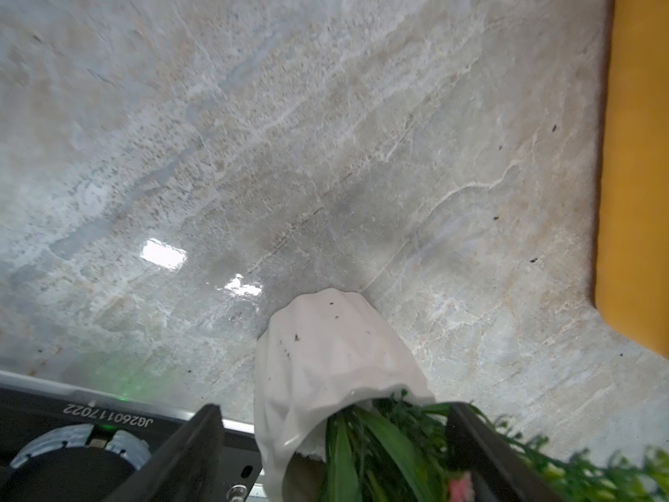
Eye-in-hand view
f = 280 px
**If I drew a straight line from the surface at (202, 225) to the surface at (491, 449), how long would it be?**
About 14.8cm

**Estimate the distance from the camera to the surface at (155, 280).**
About 15.0cm

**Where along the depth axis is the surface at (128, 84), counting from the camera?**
About 12.6cm

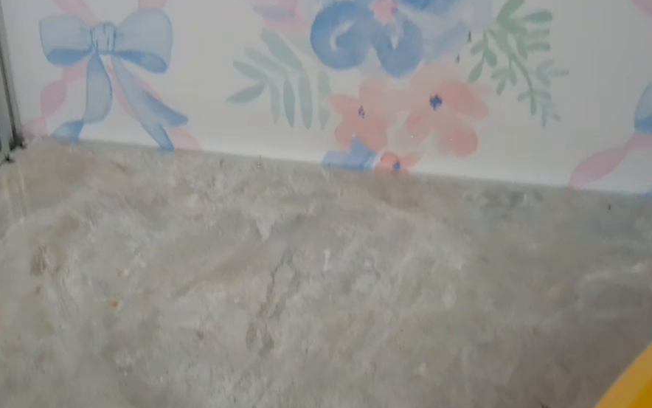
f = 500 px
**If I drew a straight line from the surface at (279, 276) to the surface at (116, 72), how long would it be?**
About 27.0cm

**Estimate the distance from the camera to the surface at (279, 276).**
About 35.7cm

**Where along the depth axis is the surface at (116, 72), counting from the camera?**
About 46.6cm

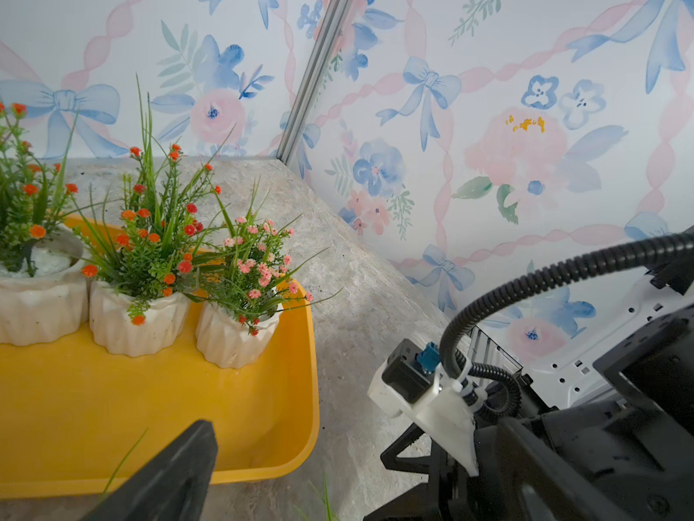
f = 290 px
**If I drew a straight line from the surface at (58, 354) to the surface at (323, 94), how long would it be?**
About 74.5cm

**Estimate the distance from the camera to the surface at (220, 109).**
About 65.8cm

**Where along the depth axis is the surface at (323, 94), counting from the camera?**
About 79.5cm

